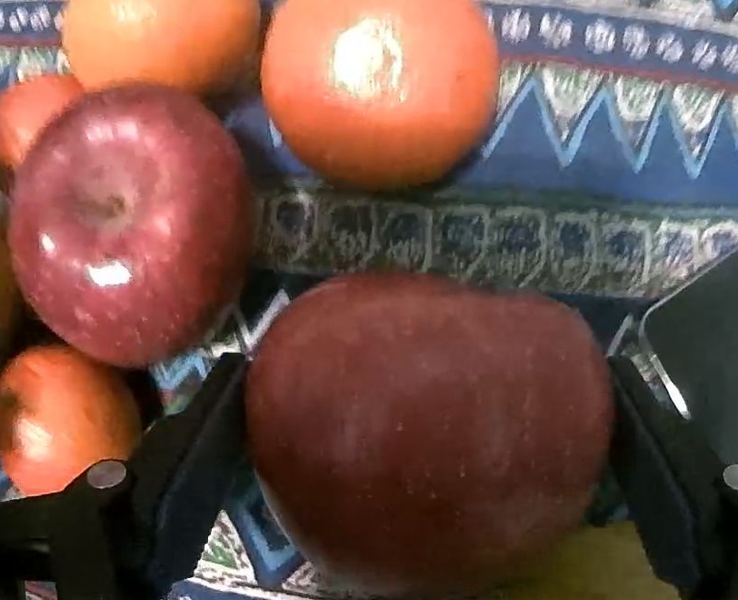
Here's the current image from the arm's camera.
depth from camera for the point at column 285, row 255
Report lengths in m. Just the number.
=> 0.176
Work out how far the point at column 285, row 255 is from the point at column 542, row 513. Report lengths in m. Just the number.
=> 0.117
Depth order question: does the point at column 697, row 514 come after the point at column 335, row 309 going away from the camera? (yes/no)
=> no
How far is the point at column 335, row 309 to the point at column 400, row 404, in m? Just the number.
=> 0.022
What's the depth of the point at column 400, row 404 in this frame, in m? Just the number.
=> 0.079
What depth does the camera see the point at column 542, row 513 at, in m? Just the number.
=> 0.083
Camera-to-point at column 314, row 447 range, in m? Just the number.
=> 0.084
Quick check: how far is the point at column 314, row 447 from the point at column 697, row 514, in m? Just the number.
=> 0.056
